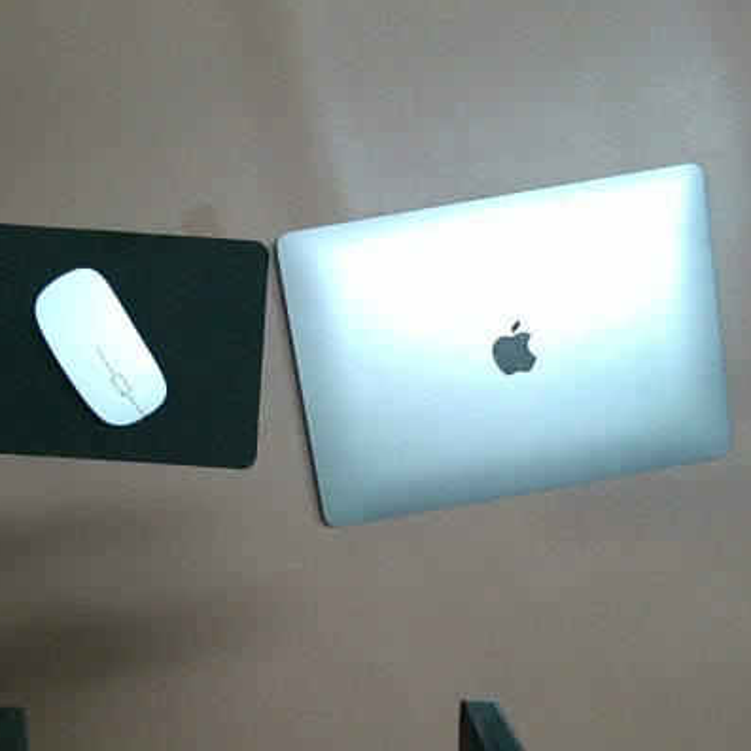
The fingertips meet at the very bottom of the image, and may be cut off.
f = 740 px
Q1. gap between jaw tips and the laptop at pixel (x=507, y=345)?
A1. about 41.2 centimeters

